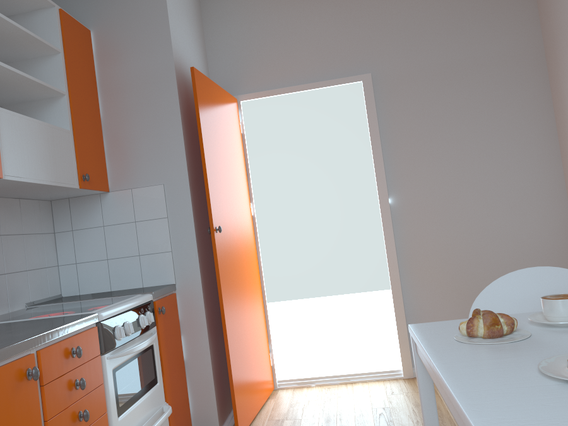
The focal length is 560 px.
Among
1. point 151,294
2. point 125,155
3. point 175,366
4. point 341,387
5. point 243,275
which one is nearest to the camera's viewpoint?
point 151,294

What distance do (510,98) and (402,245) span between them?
1.19m

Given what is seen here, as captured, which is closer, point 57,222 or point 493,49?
point 57,222

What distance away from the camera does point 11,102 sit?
2.71 metres

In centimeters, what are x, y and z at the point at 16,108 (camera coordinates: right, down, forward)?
(-135, -53, 274)

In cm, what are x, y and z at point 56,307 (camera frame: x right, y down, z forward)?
(-103, 43, 248)

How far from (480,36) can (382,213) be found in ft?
4.38

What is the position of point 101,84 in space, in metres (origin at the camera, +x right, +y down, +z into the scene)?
(-1.03, -0.72, 3.09)

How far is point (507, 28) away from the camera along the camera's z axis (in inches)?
148

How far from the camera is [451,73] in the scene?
3792 mm

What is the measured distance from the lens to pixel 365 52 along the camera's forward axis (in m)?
3.85

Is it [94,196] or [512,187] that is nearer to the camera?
[94,196]

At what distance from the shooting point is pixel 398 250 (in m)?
3.81

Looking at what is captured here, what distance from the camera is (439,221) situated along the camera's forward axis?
3.79 meters

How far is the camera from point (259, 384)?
3465 millimetres

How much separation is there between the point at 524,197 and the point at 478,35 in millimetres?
1116

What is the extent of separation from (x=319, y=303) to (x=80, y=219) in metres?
12.9

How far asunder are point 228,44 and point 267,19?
12.9 inches

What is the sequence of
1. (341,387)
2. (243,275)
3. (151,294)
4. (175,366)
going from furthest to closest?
(341,387), (243,275), (175,366), (151,294)

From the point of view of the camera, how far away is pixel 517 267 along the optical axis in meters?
3.73

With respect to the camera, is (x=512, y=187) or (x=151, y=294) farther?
(x=512, y=187)

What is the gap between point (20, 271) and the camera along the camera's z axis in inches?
108

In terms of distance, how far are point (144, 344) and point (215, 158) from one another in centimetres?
124
